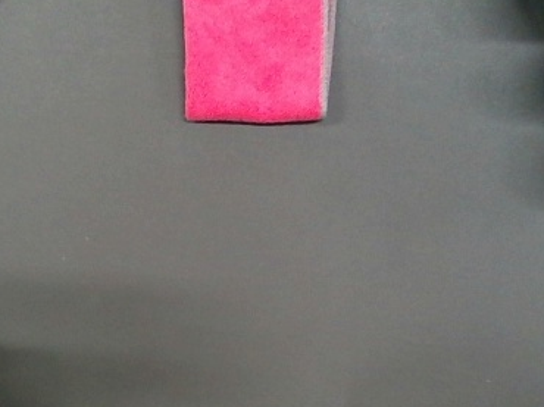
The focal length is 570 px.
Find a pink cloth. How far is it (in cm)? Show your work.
Pixel: (256, 22)
Edges: (186, 44), (333, 42)
Size in the image = √((333 − 186)² + (44 − 42)²) = 147 px
True size ≈ 12.1 cm
Depth = focal length × true size ÷ size in the image = 570 × 12.1 ÷ 147 = 46.9 cm
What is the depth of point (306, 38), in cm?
46.1
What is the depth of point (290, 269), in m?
0.522
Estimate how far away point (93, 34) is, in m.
0.497
